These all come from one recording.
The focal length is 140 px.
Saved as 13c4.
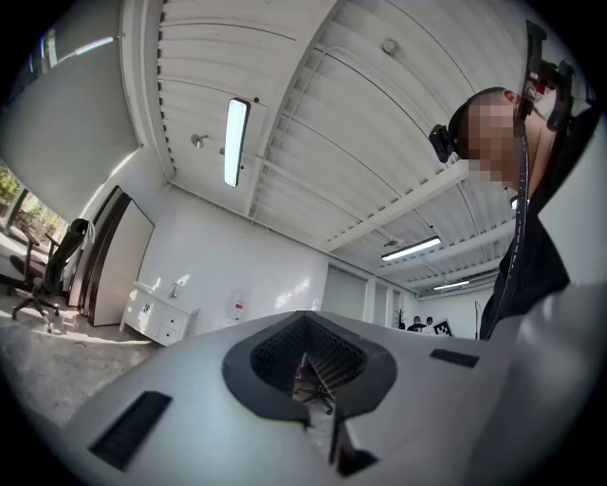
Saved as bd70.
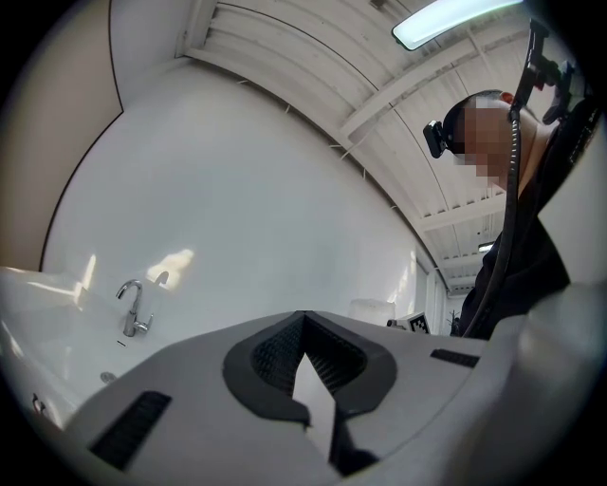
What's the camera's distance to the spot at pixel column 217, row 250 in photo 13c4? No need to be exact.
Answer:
It's roughly 2.5 metres from the lens.
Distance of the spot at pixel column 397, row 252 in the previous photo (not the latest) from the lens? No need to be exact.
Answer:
The camera is 2.5 metres from the spot at pixel column 397, row 252 in the previous photo (not the latest).
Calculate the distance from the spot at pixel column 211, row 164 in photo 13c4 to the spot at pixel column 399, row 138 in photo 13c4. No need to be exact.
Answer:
Roughly 2.8 metres.
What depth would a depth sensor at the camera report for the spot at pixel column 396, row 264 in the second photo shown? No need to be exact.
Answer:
Around 1.6 metres.
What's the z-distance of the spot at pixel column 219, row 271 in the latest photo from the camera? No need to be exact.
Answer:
Depth: 0.7 metres.
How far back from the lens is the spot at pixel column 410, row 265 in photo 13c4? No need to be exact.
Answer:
Roughly 3.3 metres.
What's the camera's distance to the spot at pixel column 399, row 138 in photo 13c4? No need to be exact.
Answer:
The spot at pixel column 399, row 138 in photo 13c4 sits about 1.1 metres away.
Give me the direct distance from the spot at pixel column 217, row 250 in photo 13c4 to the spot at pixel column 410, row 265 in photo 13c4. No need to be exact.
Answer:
Straight line: 4.6 metres.
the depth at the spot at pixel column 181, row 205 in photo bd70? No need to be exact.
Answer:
I'd say 0.6 metres.
